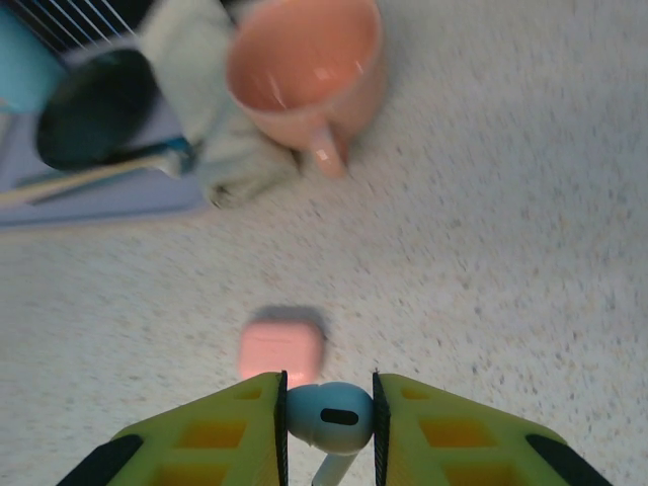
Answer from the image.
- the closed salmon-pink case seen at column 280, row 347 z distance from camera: 0.261 m.
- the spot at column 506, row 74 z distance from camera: 0.302 m.
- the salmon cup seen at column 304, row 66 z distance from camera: 0.329 m.
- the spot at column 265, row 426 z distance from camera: 0.066 m.
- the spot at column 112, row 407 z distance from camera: 0.307 m.
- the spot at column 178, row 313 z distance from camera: 0.318 m.
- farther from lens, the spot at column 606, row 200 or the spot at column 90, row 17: The spot at column 90, row 17.
